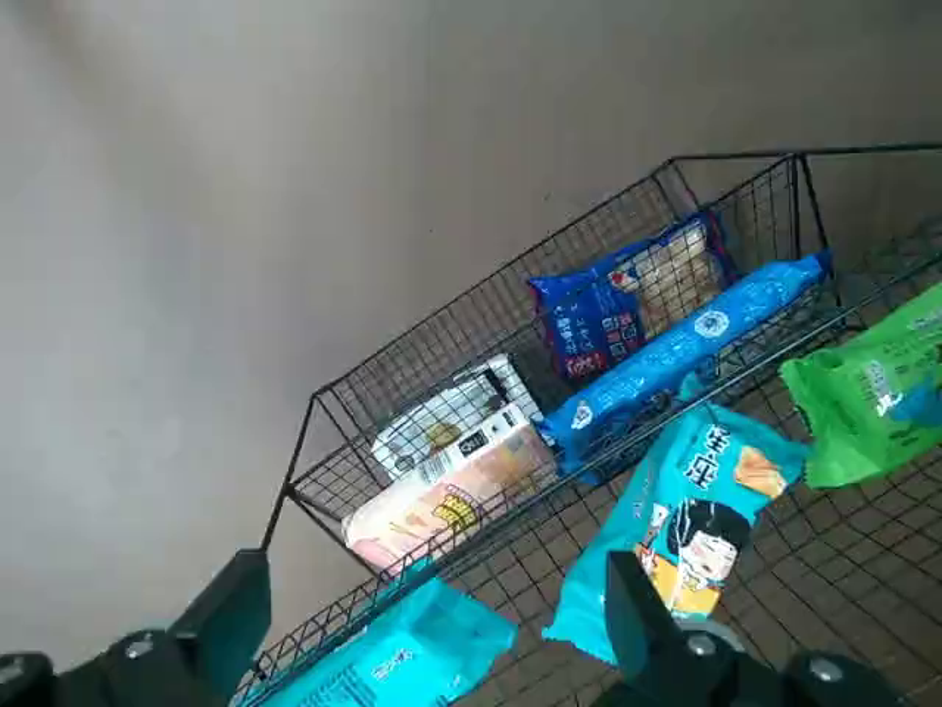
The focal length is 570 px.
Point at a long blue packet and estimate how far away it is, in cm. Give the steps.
Pixel: (599, 411)
Edges: (557, 446), (795, 261)
Size in pixels = sqrt((795 - 557)**2 + (446 - 261)**2) = 301 px
Real size ~ 20.6 cm
Depth = focal length * real size / size in pixels = 570 * 20.6 / 301 = 39.0 cm
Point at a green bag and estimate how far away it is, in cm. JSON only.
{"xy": [869, 394], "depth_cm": 20.2}
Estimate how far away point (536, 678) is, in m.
0.619
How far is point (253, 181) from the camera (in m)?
0.575
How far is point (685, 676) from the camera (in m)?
0.087
